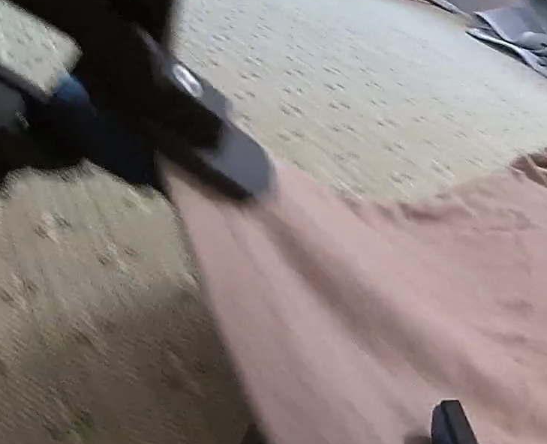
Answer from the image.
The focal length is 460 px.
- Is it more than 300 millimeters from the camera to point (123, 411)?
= no
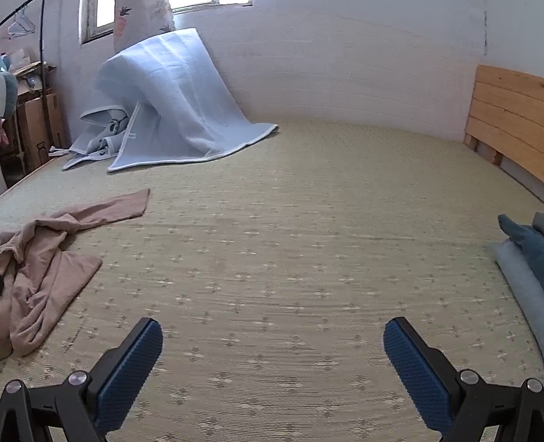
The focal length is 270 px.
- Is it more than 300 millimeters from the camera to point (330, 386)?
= no
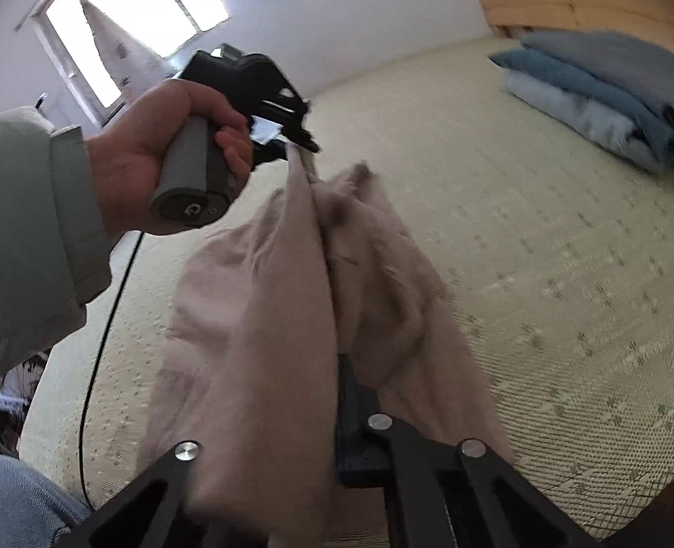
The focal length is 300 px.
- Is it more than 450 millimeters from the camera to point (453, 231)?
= no
